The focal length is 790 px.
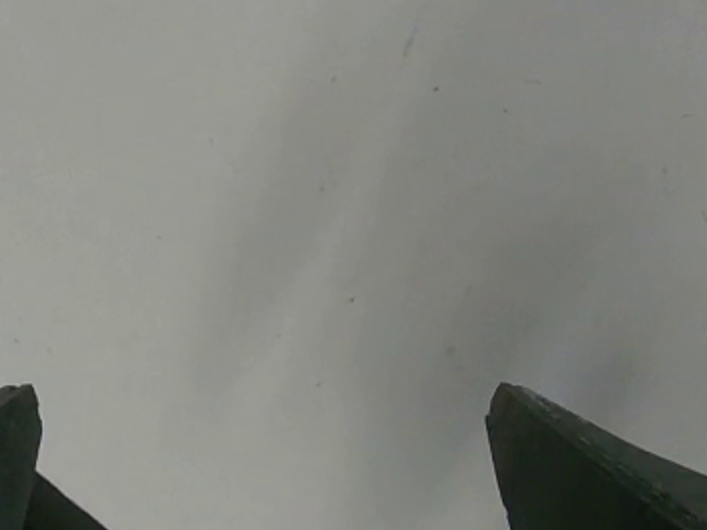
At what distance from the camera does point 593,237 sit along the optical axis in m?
0.263

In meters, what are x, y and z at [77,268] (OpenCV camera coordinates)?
(-0.117, 0.001, 0.323)

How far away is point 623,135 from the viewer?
0.862 ft

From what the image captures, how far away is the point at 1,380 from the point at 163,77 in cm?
15.0

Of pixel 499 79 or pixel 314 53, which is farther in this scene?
pixel 314 53

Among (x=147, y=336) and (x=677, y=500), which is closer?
(x=677, y=500)

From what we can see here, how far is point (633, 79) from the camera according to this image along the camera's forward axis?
26.3cm

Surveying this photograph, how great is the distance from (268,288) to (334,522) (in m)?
0.090

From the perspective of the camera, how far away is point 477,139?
277 millimetres

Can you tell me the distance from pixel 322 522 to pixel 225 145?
0.485 feet

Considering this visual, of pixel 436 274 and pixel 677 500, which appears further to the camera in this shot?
pixel 436 274

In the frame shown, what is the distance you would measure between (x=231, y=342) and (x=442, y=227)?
0.297 ft

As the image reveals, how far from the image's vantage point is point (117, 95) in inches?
12.74

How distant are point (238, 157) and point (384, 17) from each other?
7.4cm

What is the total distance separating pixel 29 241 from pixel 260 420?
13.3cm

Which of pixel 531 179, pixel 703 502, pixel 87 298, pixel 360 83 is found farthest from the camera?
pixel 87 298

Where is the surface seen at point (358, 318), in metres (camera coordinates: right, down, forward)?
(0.001, 0.019, 0.284)

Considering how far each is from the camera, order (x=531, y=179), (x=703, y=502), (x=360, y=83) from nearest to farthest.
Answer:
1. (x=703, y=502)
2. (x=531, y=179)
3. (x=360, y=83)

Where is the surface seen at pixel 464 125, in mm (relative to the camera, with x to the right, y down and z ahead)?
(37, -48, 278)

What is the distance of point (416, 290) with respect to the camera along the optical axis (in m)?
0.279

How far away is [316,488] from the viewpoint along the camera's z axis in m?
0.284

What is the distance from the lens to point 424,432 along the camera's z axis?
0.274 meters

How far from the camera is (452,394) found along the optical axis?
27.2 cm
